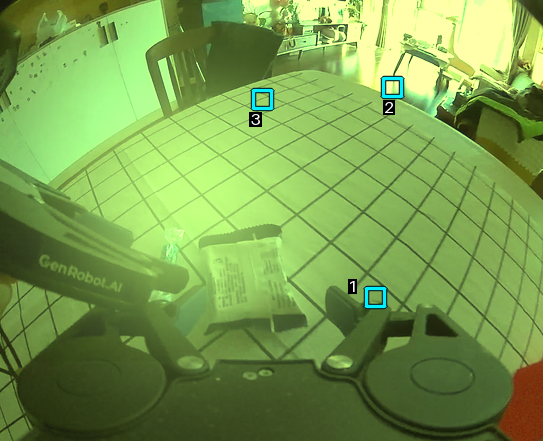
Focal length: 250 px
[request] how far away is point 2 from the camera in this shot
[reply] about 2.188 m
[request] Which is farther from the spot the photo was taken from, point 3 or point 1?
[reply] point 3
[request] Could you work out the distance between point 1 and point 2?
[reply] about 2.896 m
